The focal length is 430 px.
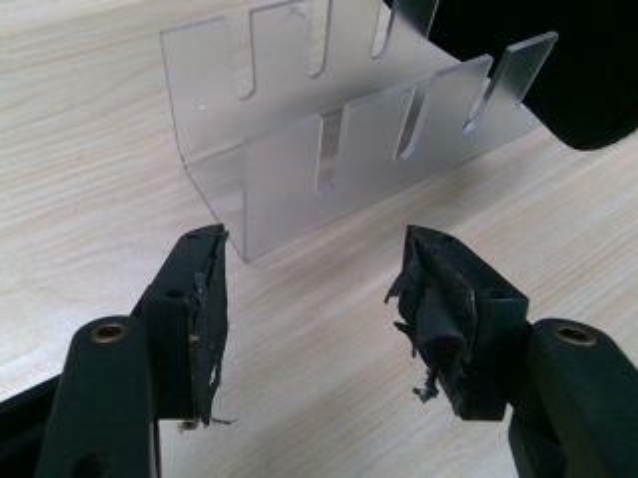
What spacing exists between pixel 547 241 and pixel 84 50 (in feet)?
0.956

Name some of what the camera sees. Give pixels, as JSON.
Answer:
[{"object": "clear slotted acrylic rack", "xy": [355, 128]}]

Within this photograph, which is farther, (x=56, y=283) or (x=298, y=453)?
(x=56, y=283)

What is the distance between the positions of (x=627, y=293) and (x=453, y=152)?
10.1 centimetres

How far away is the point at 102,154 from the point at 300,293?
0.420 feet

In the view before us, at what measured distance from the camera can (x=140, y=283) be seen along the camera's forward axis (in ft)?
0.581

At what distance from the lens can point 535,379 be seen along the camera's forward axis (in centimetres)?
7.2

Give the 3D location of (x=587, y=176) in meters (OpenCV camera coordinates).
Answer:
(0.148, -0.035, 0.254)

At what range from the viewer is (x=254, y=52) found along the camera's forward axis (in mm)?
184

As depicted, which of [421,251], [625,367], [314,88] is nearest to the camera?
[625,367]

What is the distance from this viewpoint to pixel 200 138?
20.4 centimetres

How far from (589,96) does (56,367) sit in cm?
23.1

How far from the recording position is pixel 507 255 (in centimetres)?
21.4

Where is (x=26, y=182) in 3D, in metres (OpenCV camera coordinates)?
(-0.143, -0.028, 0.199)

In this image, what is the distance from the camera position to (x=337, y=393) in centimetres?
16.4

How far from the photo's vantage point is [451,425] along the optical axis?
16.3cm

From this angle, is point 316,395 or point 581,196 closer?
point 316,395

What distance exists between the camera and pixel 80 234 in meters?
0.187
